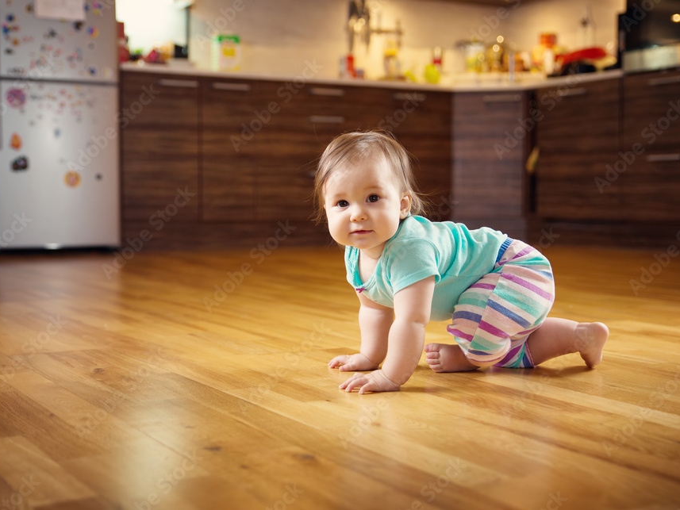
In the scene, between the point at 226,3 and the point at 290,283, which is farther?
the point at 226,3

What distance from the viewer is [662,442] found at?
93 cm

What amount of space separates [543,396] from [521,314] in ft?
0.53

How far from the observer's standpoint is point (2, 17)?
385cm

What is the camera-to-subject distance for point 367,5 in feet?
18.0

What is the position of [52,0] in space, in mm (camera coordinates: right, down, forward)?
(-1412, -1253, 3933)

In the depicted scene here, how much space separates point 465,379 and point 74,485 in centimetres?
69

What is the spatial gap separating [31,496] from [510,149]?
4.53 metres

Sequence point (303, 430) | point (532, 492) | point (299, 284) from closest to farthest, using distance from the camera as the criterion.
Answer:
point (532, 492) < point (303, 430) < point (299, 284)

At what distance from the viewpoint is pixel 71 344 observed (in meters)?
1.59

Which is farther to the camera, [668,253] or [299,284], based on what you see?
[668,253]

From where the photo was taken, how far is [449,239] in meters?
1.28

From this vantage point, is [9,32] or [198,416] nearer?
[198,416]

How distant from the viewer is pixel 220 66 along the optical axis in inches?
187

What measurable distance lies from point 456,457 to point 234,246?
12.1 feet

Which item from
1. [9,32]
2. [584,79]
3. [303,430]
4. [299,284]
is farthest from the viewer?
[584,79]

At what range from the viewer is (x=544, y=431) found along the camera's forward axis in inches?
38.4

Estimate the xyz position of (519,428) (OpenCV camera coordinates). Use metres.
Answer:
(0.22, 0.21, 0.99)

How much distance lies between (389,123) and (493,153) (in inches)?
27.3

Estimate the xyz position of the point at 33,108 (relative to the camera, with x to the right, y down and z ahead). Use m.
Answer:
(-1.52, -0.73, 3.96)

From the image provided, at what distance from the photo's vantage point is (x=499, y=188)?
5.02 metres

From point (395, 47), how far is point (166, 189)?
2125 mm

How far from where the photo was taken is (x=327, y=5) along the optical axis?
535 centimetres
